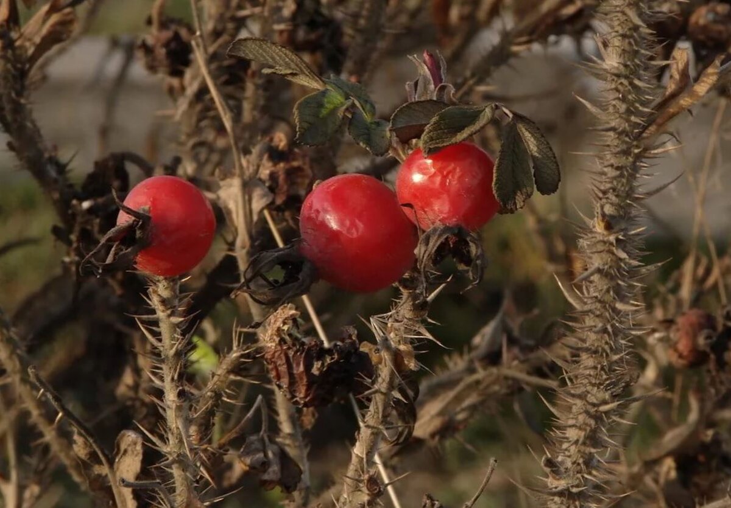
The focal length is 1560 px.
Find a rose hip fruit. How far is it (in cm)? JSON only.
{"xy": [357, 233], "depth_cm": 29.6}
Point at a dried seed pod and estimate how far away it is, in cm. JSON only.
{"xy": [312, 362], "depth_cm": 31.6}
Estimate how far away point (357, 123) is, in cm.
29.7
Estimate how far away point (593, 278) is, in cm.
31.0
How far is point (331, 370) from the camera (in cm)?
32.1
